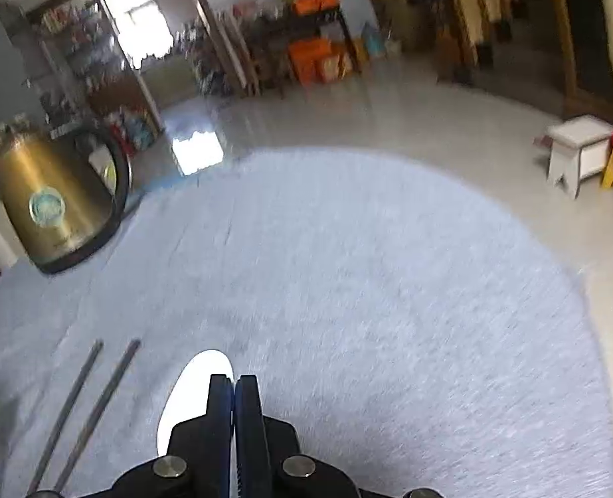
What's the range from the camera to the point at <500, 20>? 2.45 m
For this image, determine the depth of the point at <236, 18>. 3.68 m
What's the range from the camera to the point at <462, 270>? 0.31 m
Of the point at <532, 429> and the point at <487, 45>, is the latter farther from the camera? Yes
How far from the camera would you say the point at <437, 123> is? 2.22 m
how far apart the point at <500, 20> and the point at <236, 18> 2.55 m
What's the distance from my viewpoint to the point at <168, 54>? 4.01 m
